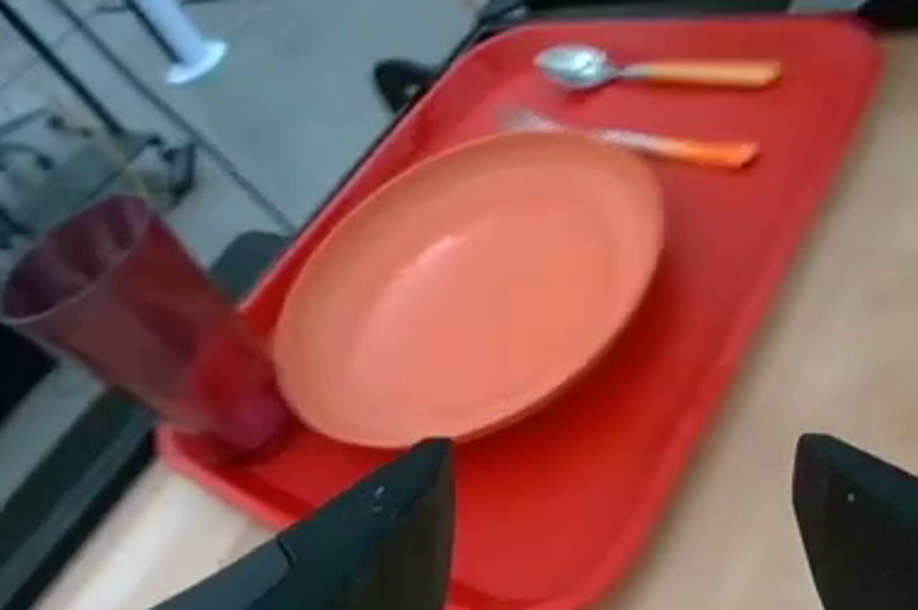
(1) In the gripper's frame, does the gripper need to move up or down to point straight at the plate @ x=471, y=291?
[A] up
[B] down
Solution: [B] down
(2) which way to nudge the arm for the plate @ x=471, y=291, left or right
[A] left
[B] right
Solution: [A] left
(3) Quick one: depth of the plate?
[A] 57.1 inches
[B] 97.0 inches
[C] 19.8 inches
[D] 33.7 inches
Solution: [C] 19.8 inches
